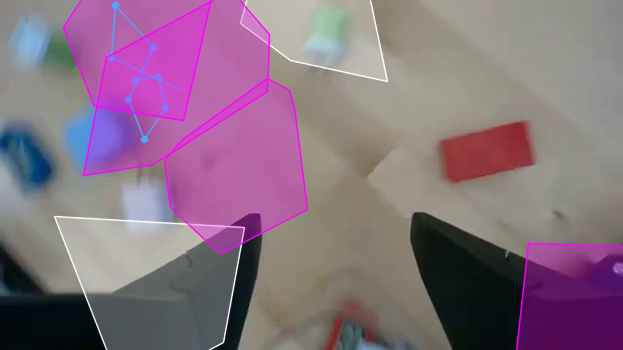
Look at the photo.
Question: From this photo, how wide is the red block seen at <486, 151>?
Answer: Probably around 36 mm.

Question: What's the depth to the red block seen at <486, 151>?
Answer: It's roughly 245 mm from the lens.

